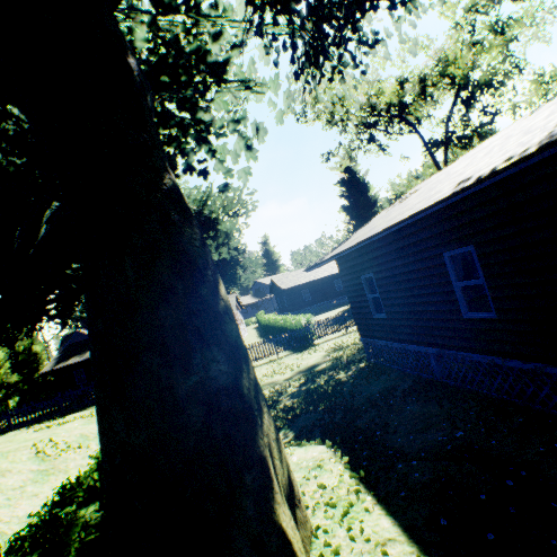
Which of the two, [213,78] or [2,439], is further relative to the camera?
[2,439]

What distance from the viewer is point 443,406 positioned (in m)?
8.43

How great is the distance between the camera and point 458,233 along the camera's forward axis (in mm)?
7495

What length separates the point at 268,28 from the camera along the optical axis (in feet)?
30.3

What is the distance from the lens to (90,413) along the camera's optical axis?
16.9m

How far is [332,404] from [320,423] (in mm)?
1529

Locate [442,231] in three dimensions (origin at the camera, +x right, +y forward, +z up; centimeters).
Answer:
(377, 798, 107)

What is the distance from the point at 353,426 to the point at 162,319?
6924 millimetres

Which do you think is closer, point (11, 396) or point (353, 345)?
point (353, 345)

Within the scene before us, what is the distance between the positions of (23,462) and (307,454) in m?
8.94

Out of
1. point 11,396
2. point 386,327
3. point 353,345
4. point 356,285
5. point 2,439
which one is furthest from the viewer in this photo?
point 11,396

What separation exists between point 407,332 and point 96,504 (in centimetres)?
873

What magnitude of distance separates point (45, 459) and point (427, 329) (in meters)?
11.8

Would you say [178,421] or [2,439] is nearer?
[178,421]

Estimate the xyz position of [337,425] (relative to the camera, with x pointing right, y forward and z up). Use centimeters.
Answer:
(157, 936, -386)

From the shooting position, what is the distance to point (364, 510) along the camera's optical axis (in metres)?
5.03

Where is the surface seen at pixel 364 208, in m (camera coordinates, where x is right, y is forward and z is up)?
(11.52, 46.98, 9.33)

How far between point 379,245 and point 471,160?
351 centimetres

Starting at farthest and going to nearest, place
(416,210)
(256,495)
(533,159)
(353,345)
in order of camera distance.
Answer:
(353,345) > (416,210) > (533,159) > (256,495)

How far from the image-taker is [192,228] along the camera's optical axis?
4.39 meters

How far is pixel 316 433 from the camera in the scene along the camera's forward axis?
946cm

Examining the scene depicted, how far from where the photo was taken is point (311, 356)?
65.5 feet

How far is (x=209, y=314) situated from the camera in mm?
4102
